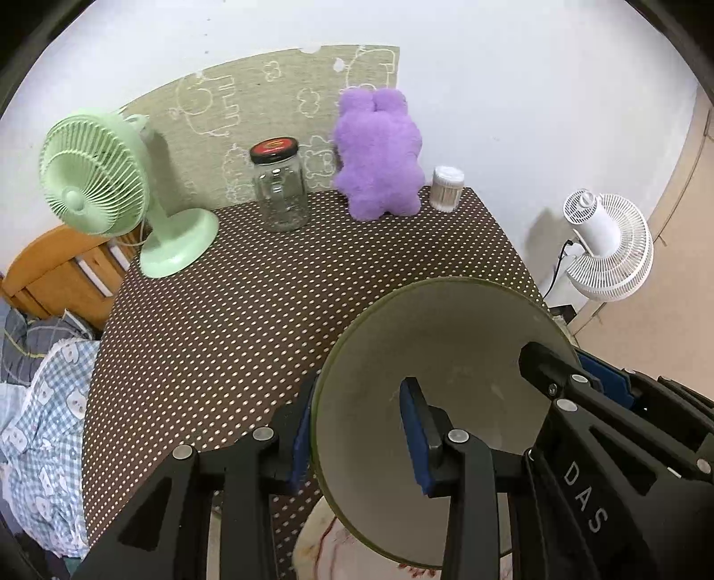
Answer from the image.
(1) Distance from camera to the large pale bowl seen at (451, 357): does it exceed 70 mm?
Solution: Yes
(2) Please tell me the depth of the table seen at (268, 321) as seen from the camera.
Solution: It's roughly 32.0 cm from the lens.
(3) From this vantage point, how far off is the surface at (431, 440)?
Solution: 7.1 cm from the camera.
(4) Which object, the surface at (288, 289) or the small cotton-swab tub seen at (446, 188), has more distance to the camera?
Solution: Farther: the small cotton-swab tub seen at (446, 188)
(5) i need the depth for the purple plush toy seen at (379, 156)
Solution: Maybe 35.1 cm.
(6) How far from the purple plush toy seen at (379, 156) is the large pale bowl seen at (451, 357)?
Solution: About 33.2 cm, straight-line.
